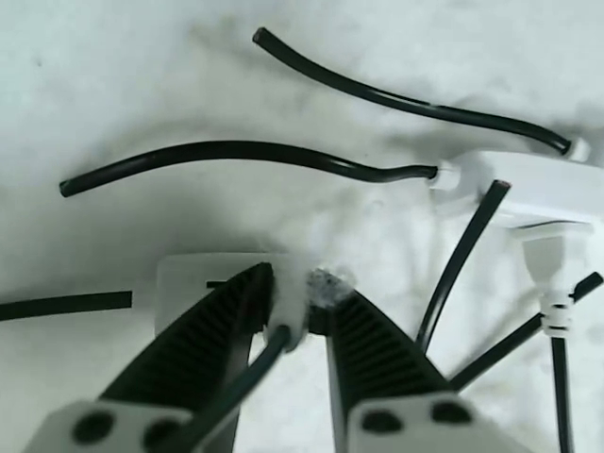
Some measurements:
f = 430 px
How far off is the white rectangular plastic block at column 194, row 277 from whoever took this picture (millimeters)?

139

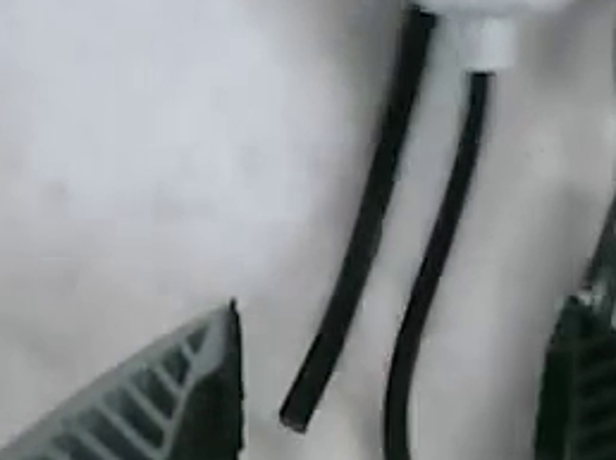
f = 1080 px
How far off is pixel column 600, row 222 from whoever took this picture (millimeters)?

157

